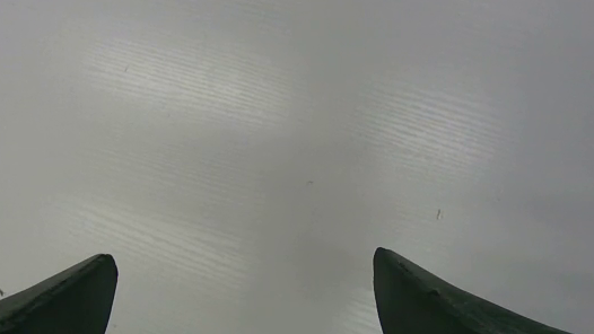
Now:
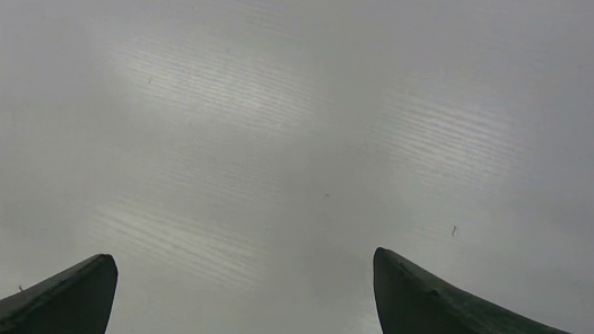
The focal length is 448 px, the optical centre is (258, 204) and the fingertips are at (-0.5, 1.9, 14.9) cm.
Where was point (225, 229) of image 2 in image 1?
[208, 220]
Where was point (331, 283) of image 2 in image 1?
[319, 274]
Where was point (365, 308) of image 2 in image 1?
[353, 298]
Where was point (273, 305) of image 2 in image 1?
[260, 296]
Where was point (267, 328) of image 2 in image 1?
[253, 320]
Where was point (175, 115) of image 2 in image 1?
[153, 104]
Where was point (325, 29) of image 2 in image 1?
[306, 14]
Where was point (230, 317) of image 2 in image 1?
[216, 309]
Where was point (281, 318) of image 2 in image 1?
[268, 310]
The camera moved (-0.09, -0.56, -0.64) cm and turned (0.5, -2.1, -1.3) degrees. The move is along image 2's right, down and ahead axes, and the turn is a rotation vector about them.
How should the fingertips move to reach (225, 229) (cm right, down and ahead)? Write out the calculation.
In image 1: (208, 220)
Lens distortion: small
Without the rotation = (208, 220) rotated by (-0.5, 2.1, 1.3) degrees = (224, 223)
Parallax in y = 223 - 229 = -6 px, too small to triangulate
Depth ≈ 34.4 cm
Right of the camera = (x - centre x) · depth / focal length = (225 - 258) · 34.4 / 448 = -2.5 cm
Down from the camera = (y - centre y) · depth / focal length = (229 - 204) · 34.4 / 448 = 1.9 cm
From the fingertips = (right, down, depth) - fingertips = (-2.5, 1.9, 34.4) - (-0.5, 1.9, 14.9) = (-2.0, 0.0, 19.5) cm
Between the fingers? no
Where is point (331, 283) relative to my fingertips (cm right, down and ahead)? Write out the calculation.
In image 1: (319, 274)
Lens distortion: small
Without the rotation = (319, 274) rotated by (-0.5, 2.1, 1.3) degrees = (334, 280)
Parallax in x = 334 - 331 = 3 px, too small to triangulate
Depth ≈ 32.8 cm
Right of the camera = (x - centre x) · depth / focal length = (331 - 258) · 32.8 / 448 = 5.3 cm
Down from the camera = (y - centre y) · depth / focal length = (283 - 204) · 32.8 / 448 = 5.8 cm
From the fingertips = (right, down, depth) - fingertips = (5.3, 5.8, 32.8) - (-0.5, 1.9, 14.9) = (5.8, 3.9, 17.9) cm
Between the fingers? no
